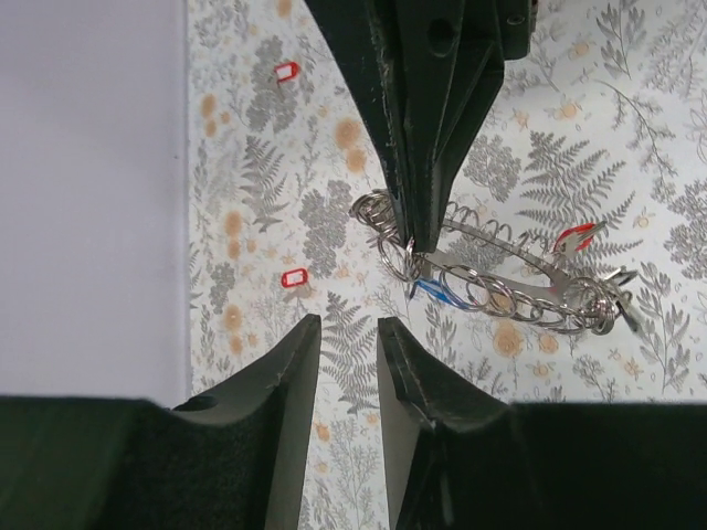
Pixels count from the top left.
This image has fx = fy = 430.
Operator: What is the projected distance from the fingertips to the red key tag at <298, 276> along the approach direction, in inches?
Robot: ~11.4 inches
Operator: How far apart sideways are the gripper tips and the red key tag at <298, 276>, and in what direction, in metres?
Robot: 0.074 metres left
